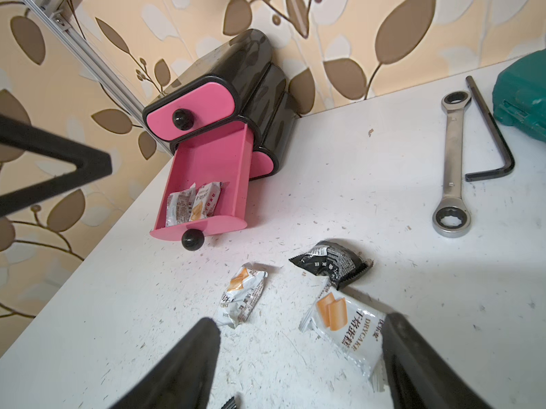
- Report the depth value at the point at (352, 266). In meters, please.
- 0.223 m
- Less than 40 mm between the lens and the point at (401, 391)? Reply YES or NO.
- NO
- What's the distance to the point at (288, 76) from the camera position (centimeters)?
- 47.3 cm
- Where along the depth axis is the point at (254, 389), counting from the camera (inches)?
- 9.1 in
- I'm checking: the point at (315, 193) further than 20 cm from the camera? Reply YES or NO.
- YES
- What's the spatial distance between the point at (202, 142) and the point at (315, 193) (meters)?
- 0.237 m
